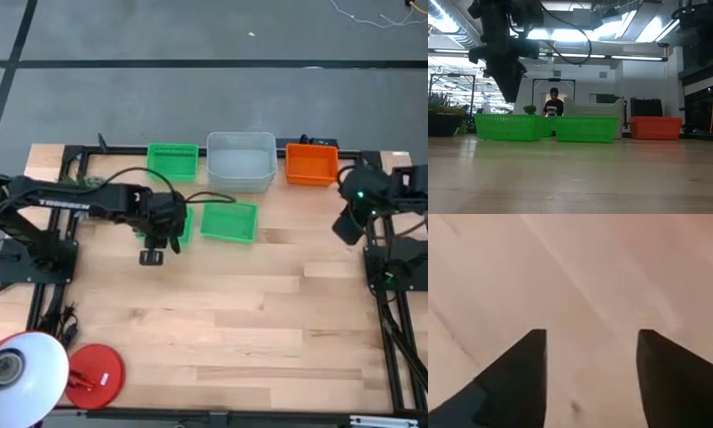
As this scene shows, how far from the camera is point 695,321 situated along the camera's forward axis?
31.2 cm

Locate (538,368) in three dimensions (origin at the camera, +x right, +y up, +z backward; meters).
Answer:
(-0.007, -0.009, -0.081)

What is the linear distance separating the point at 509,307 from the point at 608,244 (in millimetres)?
90

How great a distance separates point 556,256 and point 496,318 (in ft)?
0.213

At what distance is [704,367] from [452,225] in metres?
0.245

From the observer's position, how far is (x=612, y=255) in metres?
0.299

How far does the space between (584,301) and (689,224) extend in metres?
0.104

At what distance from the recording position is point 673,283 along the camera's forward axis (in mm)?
307

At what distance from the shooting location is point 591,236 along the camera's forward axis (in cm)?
29.6

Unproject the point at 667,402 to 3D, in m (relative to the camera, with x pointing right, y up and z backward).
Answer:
(0.020, -0.017, -0.085)

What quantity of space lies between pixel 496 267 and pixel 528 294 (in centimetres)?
3.2

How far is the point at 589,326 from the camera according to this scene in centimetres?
30.2

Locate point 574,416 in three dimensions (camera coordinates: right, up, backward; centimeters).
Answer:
(0.3, -7.2, -30.6)

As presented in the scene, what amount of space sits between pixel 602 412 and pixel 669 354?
0.232 meters

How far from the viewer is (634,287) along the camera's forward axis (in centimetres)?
30.3

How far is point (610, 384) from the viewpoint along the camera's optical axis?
1.011 ft

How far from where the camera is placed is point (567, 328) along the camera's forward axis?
300 mm

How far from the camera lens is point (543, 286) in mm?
294
